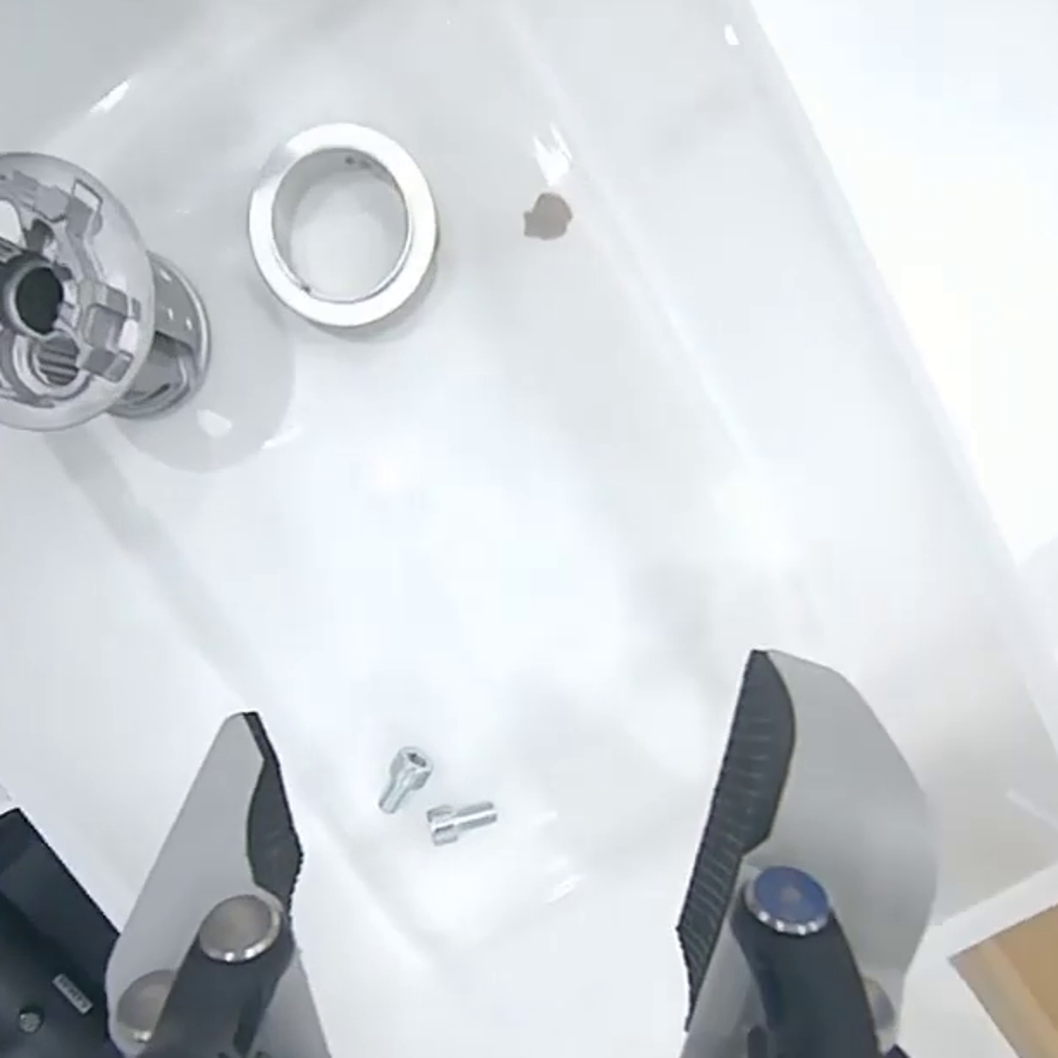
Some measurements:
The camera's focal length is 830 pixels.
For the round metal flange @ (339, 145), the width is 4.9 centimetres.
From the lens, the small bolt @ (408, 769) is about 25.7 centimetres away.
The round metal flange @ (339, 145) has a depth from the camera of 21.8 centimetres.
